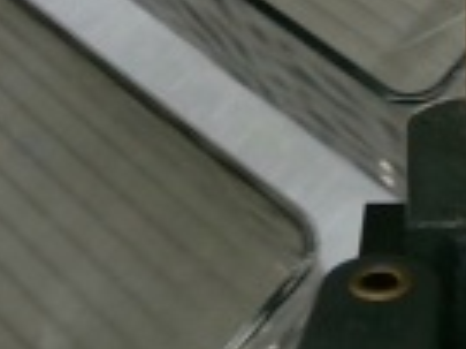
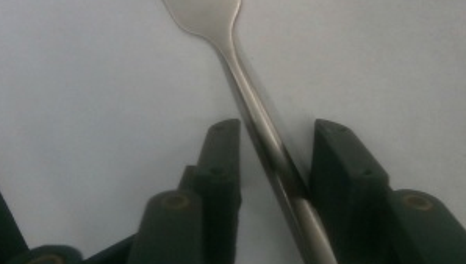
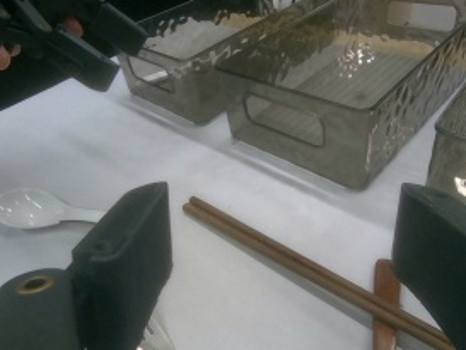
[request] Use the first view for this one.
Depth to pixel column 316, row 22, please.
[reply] about 27.7 centimeters
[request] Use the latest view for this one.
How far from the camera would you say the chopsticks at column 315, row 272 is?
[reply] about 23.6 centimeters
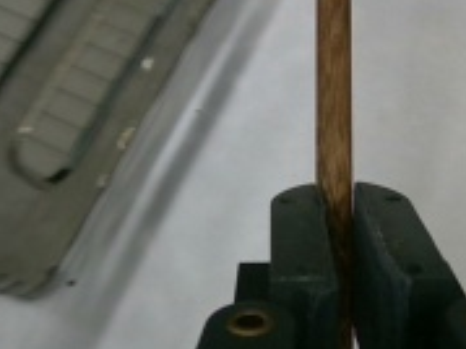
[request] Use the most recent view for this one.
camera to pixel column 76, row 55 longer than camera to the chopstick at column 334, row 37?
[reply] yes
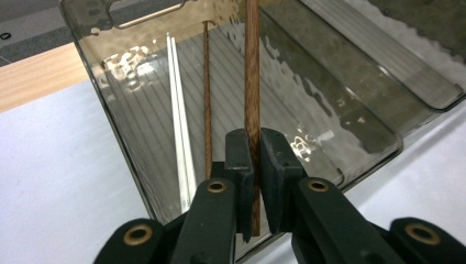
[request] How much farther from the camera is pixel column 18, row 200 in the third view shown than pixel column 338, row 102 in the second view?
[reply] 22.5 centimeters
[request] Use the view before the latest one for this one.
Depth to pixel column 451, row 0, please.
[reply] about 21.0 centimeters
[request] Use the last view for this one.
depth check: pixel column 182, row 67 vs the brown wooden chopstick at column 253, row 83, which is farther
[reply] pixel column 182, row 67
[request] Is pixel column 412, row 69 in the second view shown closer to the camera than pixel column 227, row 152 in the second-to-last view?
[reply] yes
